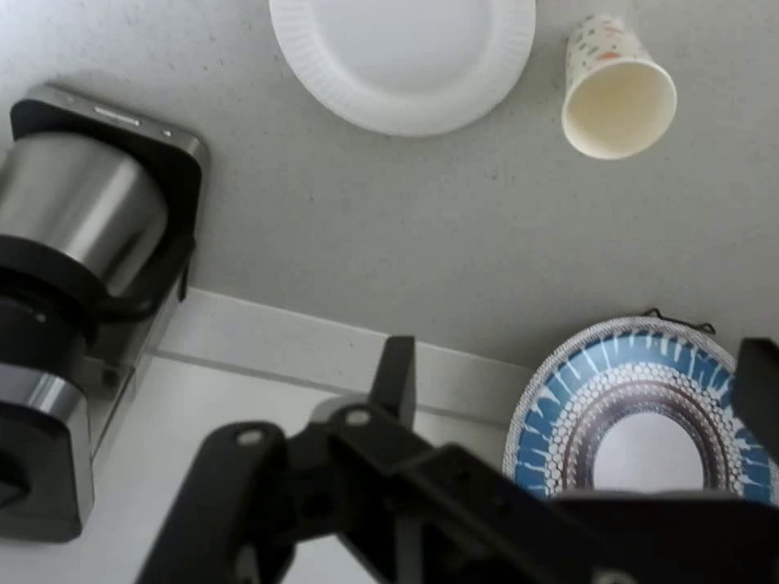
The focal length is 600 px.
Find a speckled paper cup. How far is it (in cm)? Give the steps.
Pixel: (617, 106)
Opposite edges: (565, 83), (676, 92)
Size in pixels = √((676 − 565)² + (92 − 83)²) = 111 px
Real size ≈ 8.3 cm
Depth = focal length × real size ÷ size in pixels = 600 × 8.3 ÷ 111 = 44.9 cm
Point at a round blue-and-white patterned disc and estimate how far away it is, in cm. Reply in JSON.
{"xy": [647, 450], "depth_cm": 79.3}
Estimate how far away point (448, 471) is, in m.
0.09
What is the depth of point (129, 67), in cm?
54.2
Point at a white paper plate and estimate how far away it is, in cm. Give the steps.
Pixel: (403, 49)
Opposite edges: (290, 68), (523, 68)
Size in pixels = 523 − 290 = 233 px
Real size ≈ 20.5 cm
Depth = focal length × real size ÷ size in pixels = 600 × 20.5 ÷ 233 = 52.8 cm
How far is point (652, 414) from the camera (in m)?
0.81
